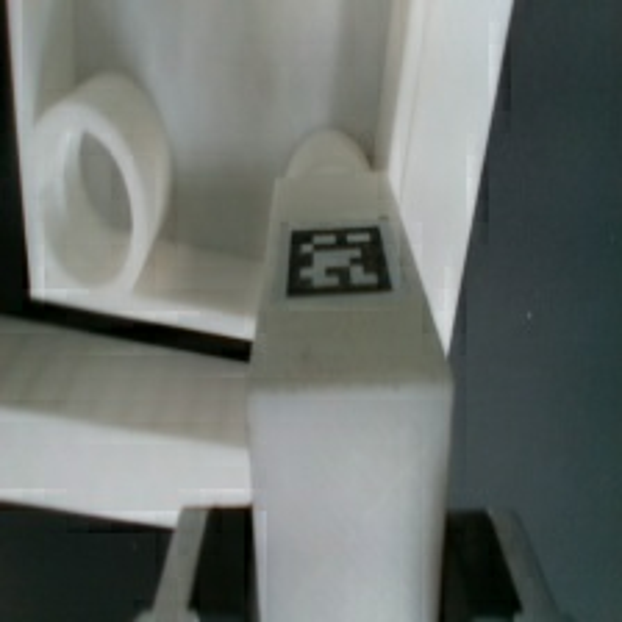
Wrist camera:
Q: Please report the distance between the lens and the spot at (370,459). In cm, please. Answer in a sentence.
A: The camera is 6.7 cm from the spot at (370,459).
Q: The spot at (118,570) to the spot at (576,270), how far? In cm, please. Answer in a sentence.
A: That's roughly 19.6 cm.
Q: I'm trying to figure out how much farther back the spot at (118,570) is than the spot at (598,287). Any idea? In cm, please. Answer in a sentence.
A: The spot at (118,570) is 2.6 cm farther back.
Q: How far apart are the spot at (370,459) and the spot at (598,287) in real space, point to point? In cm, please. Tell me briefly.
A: Around 13.7 cm.
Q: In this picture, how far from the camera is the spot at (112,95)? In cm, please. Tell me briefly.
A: About 13.0 cm.
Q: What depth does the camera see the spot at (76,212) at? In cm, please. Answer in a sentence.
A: That's 13.9 cm.
